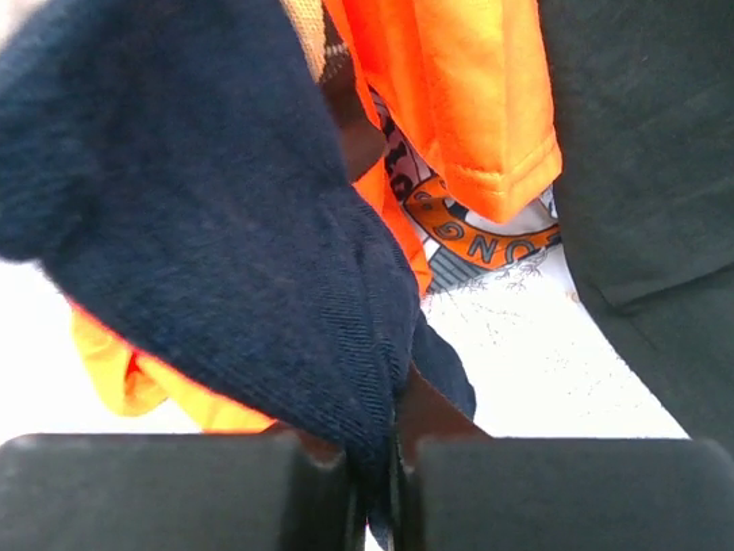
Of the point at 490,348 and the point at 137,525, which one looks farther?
the point at 490,348

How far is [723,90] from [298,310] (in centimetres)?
20.4

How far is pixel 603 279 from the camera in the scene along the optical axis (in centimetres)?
28.3

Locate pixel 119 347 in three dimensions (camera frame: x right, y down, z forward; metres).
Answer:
(-0.179, 0.052, 0.388)

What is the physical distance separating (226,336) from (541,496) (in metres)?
0.05

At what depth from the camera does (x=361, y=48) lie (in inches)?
8.66

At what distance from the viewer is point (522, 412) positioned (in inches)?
11.52

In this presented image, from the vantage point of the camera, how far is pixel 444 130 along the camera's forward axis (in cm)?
17.6

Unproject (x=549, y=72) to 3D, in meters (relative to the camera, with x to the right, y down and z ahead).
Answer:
(0.071, -0.079, 0.203)

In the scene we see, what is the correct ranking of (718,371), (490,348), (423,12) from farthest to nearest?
(490,348), (718,371), (423,12)

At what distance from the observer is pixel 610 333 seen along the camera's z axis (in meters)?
0.29

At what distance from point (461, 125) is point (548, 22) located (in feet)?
0.20

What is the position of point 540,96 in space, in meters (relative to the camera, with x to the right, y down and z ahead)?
(0.061, -0.063, 0.185)

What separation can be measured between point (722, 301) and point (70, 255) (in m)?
0.30

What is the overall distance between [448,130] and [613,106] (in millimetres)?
84

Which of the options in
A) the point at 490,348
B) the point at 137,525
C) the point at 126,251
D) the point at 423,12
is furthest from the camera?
the point at 490,348

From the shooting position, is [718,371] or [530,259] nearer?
[718,371]

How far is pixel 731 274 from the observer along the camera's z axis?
0.26 metres

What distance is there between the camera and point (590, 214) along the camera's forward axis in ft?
0.84

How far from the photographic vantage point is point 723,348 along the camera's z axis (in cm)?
26.5

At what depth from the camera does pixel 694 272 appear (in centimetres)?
26.2

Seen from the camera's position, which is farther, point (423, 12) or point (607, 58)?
point (607, 58)

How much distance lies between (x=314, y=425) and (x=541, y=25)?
0.18 m
